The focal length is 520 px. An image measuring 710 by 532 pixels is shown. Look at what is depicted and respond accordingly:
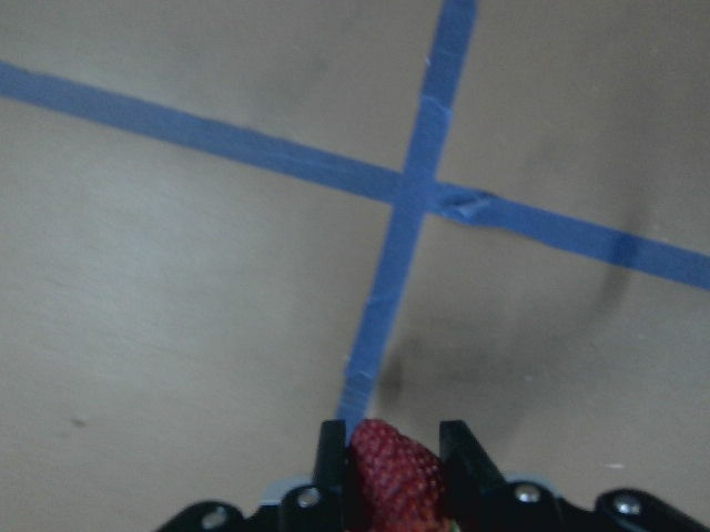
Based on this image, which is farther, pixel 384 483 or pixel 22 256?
pixel 22 256

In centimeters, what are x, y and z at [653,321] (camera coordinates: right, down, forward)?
(9.7, 1.8, 16.8)

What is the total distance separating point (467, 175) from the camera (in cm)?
16.3

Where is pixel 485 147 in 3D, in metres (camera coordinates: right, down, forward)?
(0.040, -0.037, 0.160)

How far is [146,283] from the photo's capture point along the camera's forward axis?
18.2cm

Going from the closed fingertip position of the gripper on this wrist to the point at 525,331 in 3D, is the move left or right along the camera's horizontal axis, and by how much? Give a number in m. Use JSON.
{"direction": "right", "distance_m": 0.044}

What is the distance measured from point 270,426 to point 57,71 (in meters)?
0.141

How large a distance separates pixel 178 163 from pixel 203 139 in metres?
0.012

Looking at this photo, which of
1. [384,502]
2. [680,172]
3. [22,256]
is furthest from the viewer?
[22,256]

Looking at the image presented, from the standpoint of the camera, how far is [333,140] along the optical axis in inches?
6.48

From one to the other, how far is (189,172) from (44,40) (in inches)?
2.42

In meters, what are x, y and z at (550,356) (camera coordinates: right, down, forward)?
(0.065, 0.030, 0.174)

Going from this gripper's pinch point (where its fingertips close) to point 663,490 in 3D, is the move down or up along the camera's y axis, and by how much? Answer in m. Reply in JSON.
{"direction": "down", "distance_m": 0.021}

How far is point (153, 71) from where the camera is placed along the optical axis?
0.539 feet

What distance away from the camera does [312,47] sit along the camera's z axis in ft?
0.518

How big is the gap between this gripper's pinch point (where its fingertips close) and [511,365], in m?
0.050

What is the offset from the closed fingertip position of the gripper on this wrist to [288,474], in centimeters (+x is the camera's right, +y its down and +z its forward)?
(-3.8, 2.0, 3.4)

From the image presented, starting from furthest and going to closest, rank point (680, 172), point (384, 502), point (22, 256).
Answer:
1. point (22, 256)
2. point (680, 172)
3. point (384, 502)

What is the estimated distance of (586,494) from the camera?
0.184 metres

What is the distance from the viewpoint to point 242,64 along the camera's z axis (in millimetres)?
161

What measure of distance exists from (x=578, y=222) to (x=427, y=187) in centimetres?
4.9

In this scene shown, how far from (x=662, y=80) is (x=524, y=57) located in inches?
1.62

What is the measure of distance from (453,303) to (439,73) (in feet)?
0.241

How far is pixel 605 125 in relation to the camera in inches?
6.12

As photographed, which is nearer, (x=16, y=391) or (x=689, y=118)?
(x=689, y=118)

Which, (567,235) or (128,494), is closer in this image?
(567,235)

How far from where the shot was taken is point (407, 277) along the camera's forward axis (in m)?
0.173
